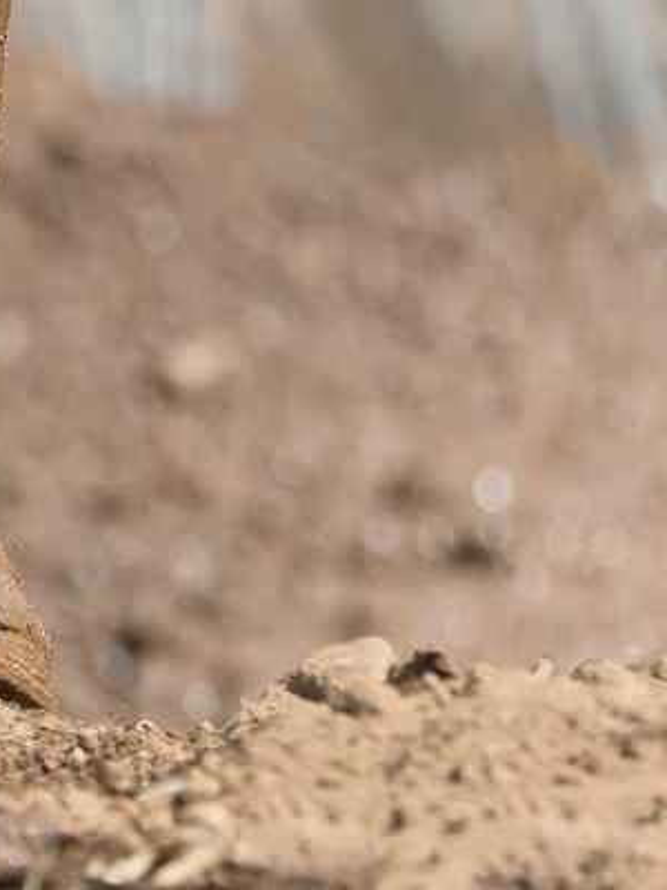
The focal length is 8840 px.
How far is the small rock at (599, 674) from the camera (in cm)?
321.6
